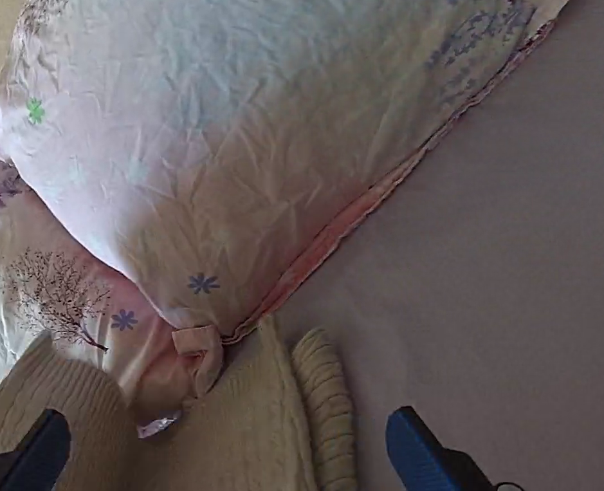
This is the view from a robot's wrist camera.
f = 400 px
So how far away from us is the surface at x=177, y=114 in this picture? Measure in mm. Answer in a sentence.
That's 234 millimetres.

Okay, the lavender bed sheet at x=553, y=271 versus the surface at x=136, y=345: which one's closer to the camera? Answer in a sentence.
I'd say the lavender bed sheet at x=553, y=271.

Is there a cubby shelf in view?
no

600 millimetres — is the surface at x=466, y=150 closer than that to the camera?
yes

